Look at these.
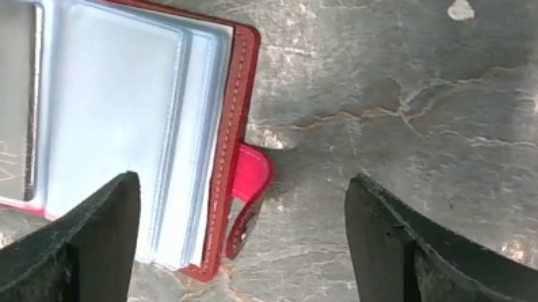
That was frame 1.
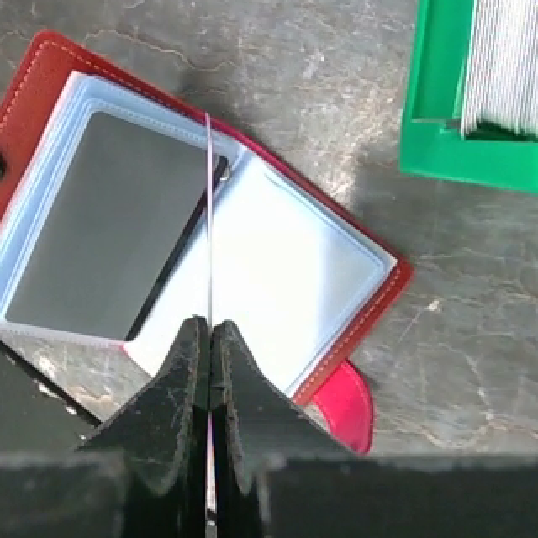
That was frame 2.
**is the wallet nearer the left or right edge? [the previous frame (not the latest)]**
left

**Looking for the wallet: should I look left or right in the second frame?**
left

